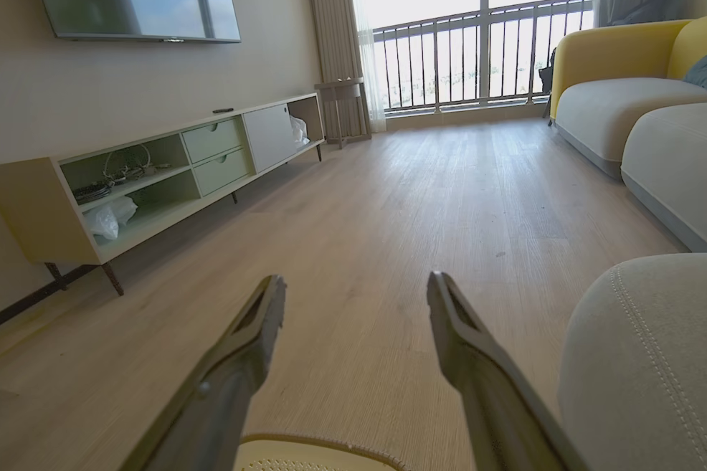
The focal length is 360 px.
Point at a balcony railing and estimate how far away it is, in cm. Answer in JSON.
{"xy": [444, 74], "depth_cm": 327.6}
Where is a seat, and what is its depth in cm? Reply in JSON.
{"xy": [603, 106], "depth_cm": 154.1}
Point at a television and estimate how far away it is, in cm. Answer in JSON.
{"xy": [106, 3], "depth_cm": 138.8}
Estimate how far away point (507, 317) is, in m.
0.871
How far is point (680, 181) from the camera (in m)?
0.971
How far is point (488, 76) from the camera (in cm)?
318.1
